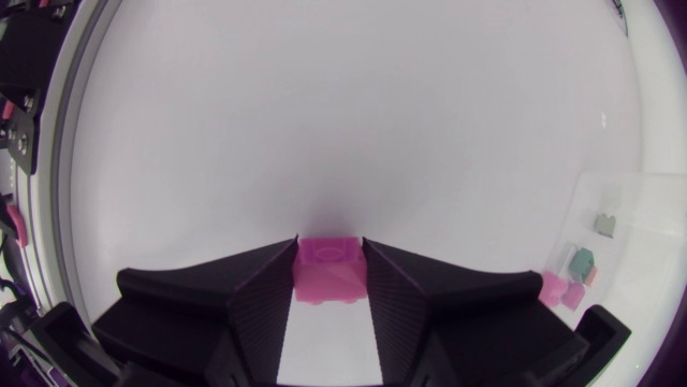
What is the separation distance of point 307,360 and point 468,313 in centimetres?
18.2

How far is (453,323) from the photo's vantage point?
3.8cm

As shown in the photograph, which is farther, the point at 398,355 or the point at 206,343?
the point at 398,355

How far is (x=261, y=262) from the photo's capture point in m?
0.064

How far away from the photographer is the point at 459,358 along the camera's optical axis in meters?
0.029

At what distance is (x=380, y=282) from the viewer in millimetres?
75

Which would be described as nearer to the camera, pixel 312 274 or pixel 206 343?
pixel 206 343

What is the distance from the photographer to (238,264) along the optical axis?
61 mm

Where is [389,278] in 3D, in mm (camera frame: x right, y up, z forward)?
(16, -29, 66)

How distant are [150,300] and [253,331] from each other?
0.089 feet

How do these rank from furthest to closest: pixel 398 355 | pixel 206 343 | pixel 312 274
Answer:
pixel 312 274
pixel 398 355
pixel 206 343

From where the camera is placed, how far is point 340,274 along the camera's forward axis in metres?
0.097

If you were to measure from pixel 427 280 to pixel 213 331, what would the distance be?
0.155 ft

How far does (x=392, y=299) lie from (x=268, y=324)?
38 millimetres

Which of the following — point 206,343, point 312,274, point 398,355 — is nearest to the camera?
point 206,343

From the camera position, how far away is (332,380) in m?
0.171

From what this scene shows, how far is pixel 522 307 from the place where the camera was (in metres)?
0.037

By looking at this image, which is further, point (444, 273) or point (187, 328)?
point (444, 273)

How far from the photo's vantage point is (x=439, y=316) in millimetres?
39

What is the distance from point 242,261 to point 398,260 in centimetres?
4.5

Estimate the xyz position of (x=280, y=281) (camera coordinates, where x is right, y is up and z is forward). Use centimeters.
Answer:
(-1.8, -3.4, 7.7)

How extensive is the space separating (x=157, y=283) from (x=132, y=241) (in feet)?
0.489

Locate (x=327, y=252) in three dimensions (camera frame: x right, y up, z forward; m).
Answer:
(-0.002, -0.030, 0.100)
